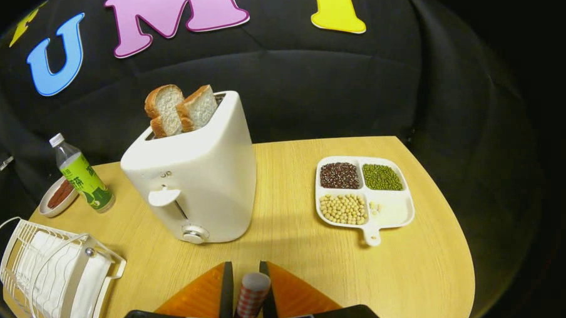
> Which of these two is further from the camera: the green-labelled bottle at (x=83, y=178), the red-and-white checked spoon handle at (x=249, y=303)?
The green-labelled bottle.
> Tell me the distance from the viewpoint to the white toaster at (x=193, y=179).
About 17.9 centimeters.
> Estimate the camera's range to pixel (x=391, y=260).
About 20.8 centimeters.
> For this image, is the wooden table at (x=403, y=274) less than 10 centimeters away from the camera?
Nope.
